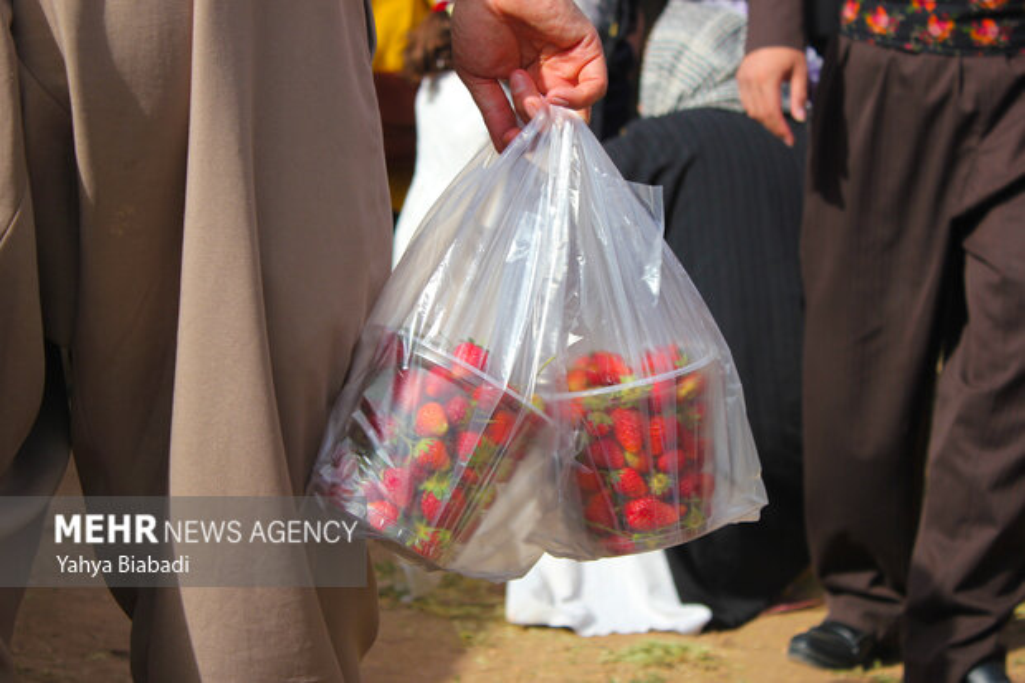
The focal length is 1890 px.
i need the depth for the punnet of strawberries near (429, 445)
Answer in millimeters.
About 1249mm
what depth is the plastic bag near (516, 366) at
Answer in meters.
About 1.268m
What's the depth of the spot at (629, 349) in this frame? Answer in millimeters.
About 1294mm
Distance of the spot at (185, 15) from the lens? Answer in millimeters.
About 1201mm
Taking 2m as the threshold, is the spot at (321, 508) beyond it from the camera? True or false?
False
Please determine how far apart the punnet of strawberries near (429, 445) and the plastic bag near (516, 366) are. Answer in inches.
About 3.2in
